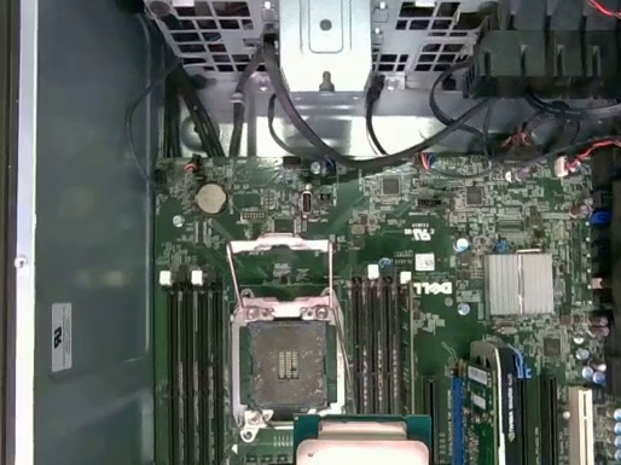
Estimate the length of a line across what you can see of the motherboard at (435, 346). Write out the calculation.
True size ~ 30.8 cm
Opposite edges: (155, 346), (603, 346)
Size in the image = 603 - 155 = 448 px
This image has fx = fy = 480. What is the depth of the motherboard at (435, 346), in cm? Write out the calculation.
Distance = focal length * true size / size in the image = 480 * 30.8 / 448 = 33.0 cm
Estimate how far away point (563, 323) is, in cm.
33.0
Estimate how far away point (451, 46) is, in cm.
30.7
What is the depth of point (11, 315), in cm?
17.5
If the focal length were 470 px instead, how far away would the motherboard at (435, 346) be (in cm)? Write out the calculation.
Distance = focal length * true size / size in the image = 470 * 30.8 / 448 = 32.3 cm
